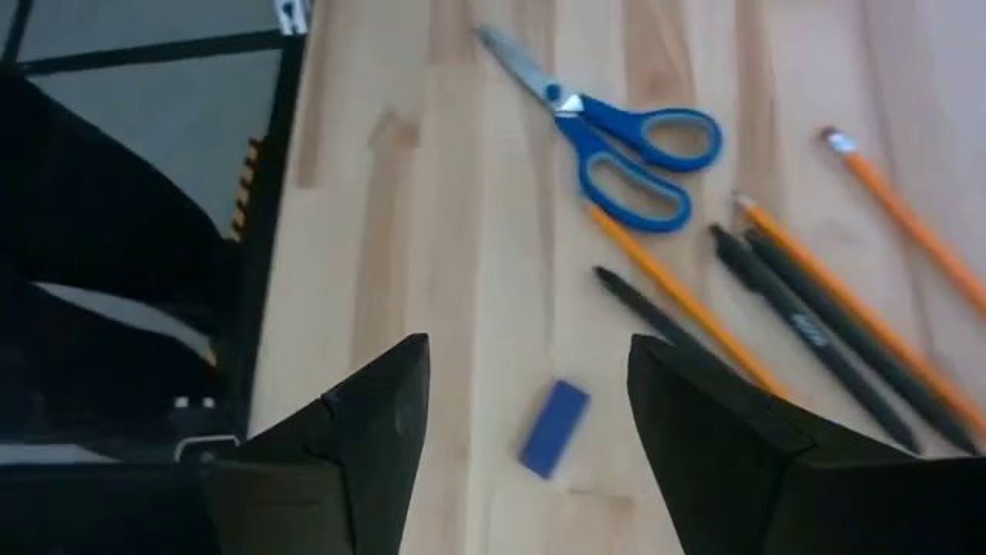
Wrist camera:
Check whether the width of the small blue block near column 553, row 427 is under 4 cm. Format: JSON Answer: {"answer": true}
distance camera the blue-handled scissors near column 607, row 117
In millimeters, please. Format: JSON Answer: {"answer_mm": 301}
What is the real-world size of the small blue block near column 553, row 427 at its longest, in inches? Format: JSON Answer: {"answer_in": 2.0}
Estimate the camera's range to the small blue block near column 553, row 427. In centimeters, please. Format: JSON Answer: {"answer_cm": 27.0}
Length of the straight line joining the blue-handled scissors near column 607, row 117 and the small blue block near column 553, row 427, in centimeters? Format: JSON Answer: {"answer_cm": 18.3}
